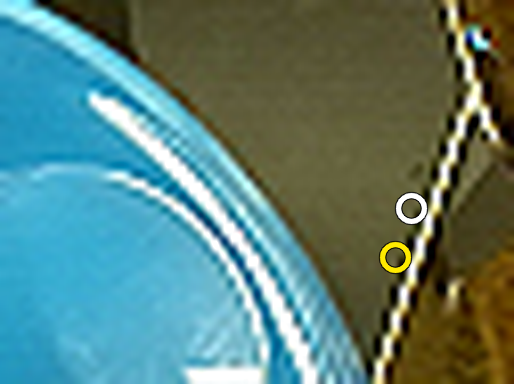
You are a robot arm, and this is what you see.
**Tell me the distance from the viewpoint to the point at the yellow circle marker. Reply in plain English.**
I'd estimate 18 inches.

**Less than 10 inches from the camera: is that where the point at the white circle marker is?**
No

